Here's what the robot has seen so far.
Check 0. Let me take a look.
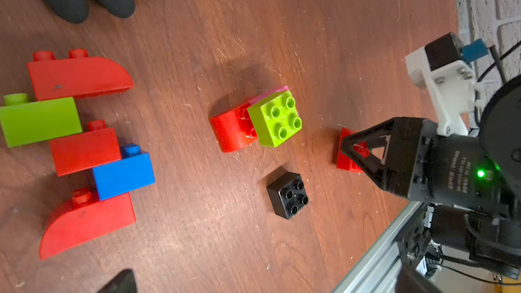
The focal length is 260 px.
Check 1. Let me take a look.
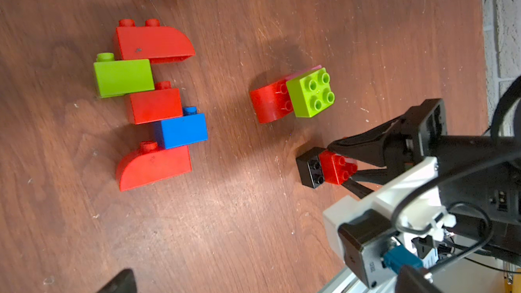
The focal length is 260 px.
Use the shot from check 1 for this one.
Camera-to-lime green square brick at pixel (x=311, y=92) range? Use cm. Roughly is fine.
22 centimeters.
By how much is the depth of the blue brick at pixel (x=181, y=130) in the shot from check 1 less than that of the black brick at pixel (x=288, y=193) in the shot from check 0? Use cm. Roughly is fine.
7 centimeters.
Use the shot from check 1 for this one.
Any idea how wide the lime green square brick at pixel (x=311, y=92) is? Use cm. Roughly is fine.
4 centimeters.
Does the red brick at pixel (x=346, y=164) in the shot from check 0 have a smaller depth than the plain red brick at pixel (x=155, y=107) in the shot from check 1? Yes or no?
No.
